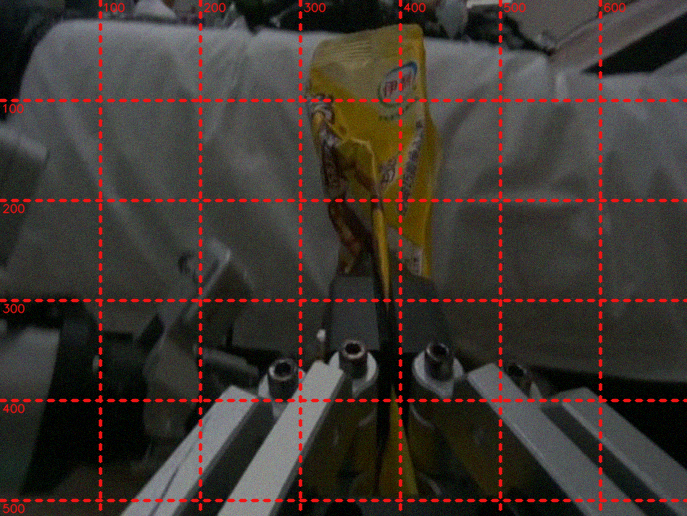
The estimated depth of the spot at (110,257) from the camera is 38 cm.
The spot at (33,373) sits 18 cm from the camera.
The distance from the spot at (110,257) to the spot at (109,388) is 21 cm.
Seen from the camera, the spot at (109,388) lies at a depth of 20 cm.
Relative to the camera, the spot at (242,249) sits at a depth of 35 cm.
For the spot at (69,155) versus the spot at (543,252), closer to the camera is the spot at (543,252).
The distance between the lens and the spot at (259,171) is 33 cm.
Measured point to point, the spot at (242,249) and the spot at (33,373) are 18 cm apart.
